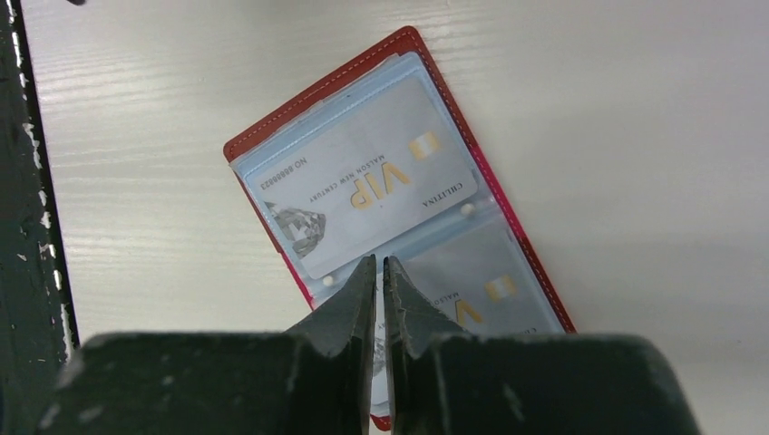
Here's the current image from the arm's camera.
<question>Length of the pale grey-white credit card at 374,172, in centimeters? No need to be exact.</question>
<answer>~9 cm.</answer>
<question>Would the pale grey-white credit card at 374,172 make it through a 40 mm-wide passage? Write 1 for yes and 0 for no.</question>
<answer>0</answer>
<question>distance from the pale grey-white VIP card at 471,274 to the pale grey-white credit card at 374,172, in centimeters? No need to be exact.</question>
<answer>~6 cm.</answer>
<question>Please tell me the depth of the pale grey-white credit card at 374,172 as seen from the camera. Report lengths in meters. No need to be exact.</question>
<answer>~0.17 m.</answer>
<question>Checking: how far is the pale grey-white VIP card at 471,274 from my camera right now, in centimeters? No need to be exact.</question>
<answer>~17 cm.</answer>
